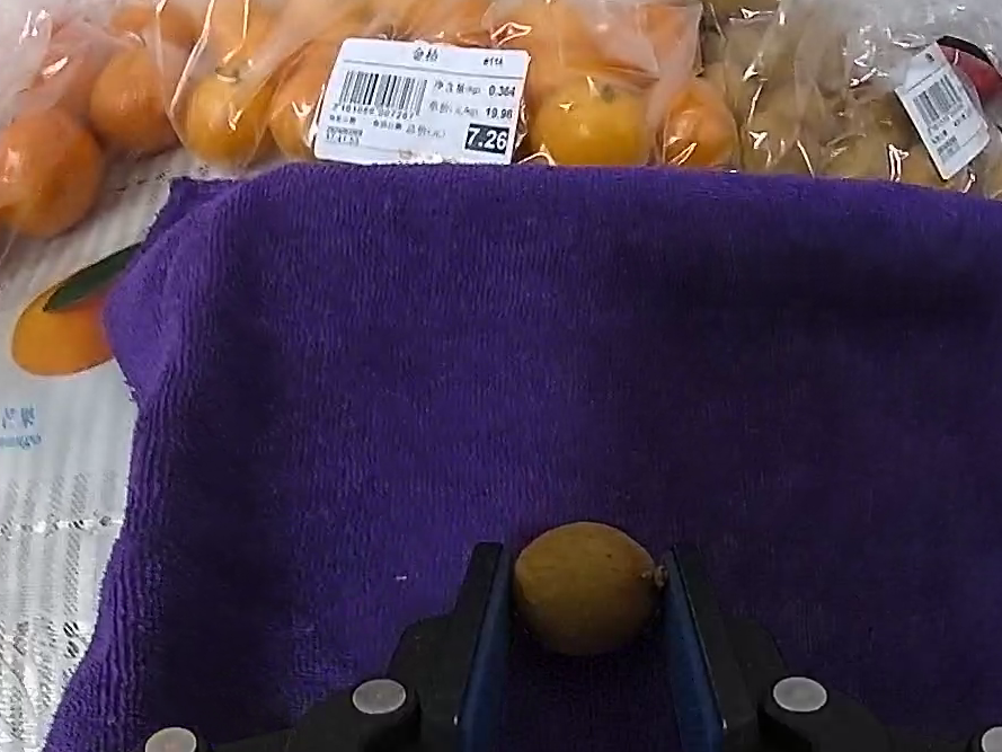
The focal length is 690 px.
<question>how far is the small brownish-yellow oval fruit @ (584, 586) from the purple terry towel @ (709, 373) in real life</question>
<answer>Approximately 6.2 cm.</answer>
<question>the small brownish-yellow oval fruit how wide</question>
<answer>Approximately 2.5 cm.</answer>
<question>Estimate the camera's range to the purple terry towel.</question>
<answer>Approximately 15.2 cm.</answer>
